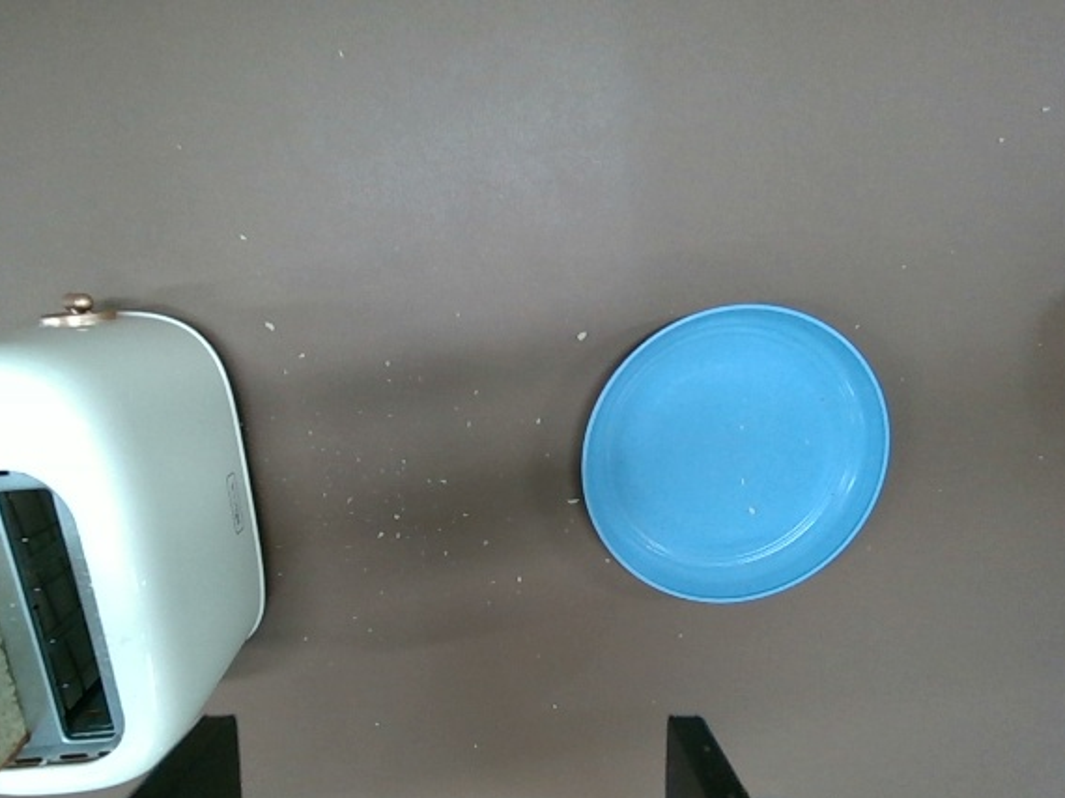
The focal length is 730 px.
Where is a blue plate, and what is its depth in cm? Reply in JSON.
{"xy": [738, 443], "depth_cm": 47.8}
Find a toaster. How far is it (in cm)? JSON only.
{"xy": [81, 434], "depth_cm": 31.4}
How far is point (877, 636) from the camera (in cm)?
52.6
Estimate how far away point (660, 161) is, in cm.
43.5
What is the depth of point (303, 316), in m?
0.455
